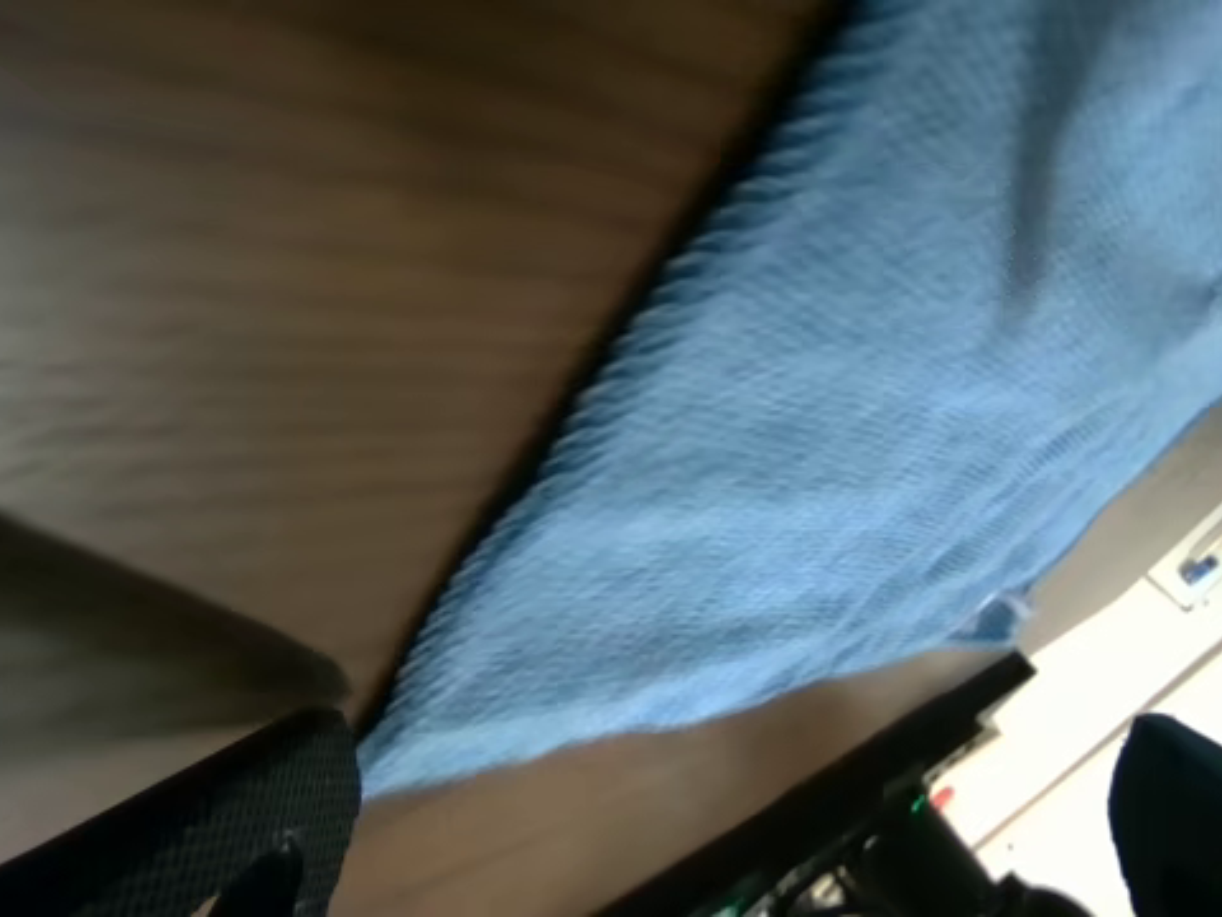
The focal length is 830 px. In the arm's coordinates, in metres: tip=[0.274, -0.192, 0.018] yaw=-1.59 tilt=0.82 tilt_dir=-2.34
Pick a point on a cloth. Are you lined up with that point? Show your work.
Cloth: at (927, 383)
Where the gripper would land, going straight down: (576, 560)
Offset right in the picture ≈ 0.066 m
Offset up in the picture ≈ -0.010 m, after correcting for the viewing angle (in raw pixels, the point is above the landing spot)
Picture right, in the arm's axes = (cos(yaw), sin(yaw)) = (cos(-1.59), sin(-1.59)) = (-0.019, -1.000)
Picture up, in the arm's axes = (-sin(yaw), cos(yaw)) = (1.000, -0.019)
Move = offset right · picture right + offset up · picture up = 0.066 · (-0.019, -1.000) + (-0.010) · (1.000, -0.019) = (-0.011, -0.066) m
New position = tip + move = (0.274, -0.192) + (-0.011, -0.066) = (0.263, -0.258) m
Distance to move = √((-0.011)² + (-0.066)²) = 0.067 m
Lined up (within 0.02 m)? 0.067 ≥ 0.02, so no
